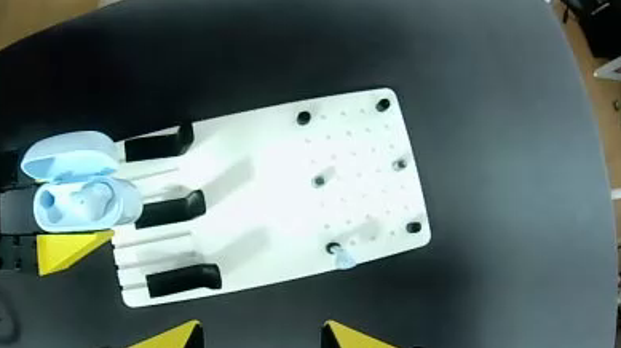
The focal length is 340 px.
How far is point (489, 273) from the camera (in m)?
0.305
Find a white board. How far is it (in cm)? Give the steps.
Position in the image: (268, 225)
Endpoints: (244, 112), (280, 281)
Size in the image = sqrt((280 - 244)**2 + (281 - 112)**2) = 173 px
True size ~ 15.7 cm
Distance from the camera = focal length * true size / size in the image = 340 * 15.7 / 173 = 30.9 cm
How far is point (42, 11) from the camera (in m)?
1.118
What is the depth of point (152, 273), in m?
0.273
